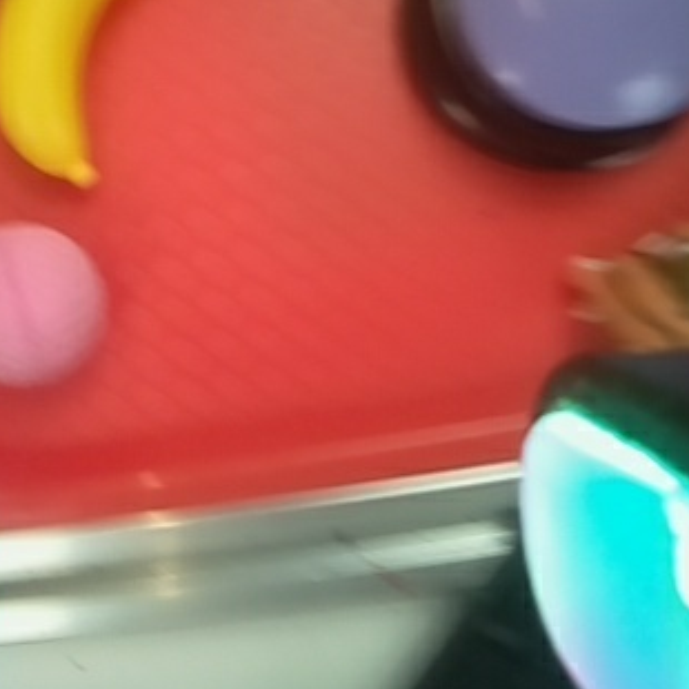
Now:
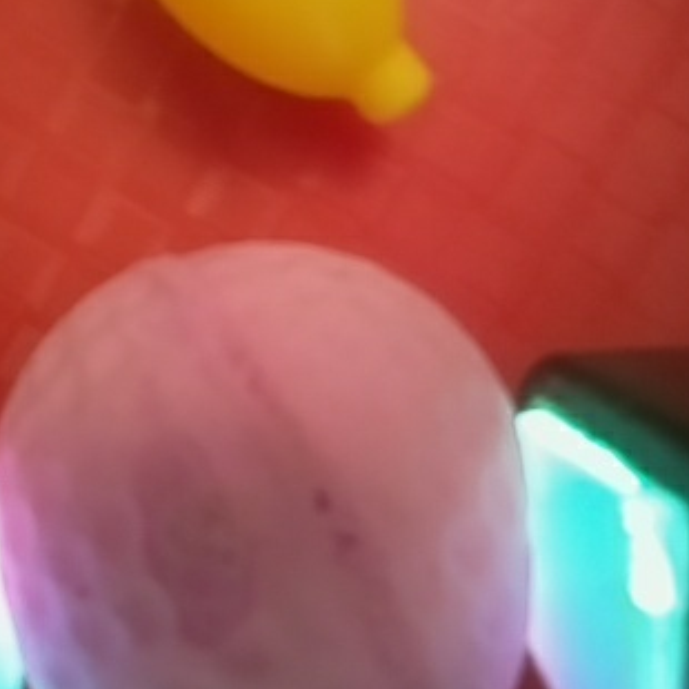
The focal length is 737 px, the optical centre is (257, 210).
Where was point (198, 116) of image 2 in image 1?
[28, 176]
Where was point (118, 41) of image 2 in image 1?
[2, 145]
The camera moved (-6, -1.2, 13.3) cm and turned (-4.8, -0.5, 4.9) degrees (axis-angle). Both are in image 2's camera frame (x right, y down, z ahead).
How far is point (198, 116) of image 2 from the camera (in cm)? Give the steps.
Match in image 1: (28, 176)
Lens distortion: small
Corrected for the turn = (28, 176) rotated by (4.8, 0.5, -4.9) degrees = (29, 134)
Disparity in x = 29 - 198 = -169 px
Pixels from centre = 29 - 257 = -228 px
Depth = (focal length × move right - pixels from centre × move ahead) / disparity = (737 × (-6) - (-228) × 13.3) / (-169) = (-4422 - (-3032.4)) / (-169) = -1389.6 / (-169) = 8.2 cm
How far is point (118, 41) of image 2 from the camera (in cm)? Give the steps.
Match in image 1: (2, 145)
Lens distortion: small
Corrected for the turn = (2, 145) rotated by (4.8, 0.5, -4.9) degrees = (-1, 105)
Disparity in x = -1 - 118 = -119 px
Pixels from centre = -1 - 257 = -258 px
Depth = (focal length × move right - pixels from centre × move ahead) / disparity = (737 × (-6) - (-258) × 13.3) / (-119) = (-4422 - (-3431.4)) / (-119) = -990.6 / (-119) = 8.3 cm
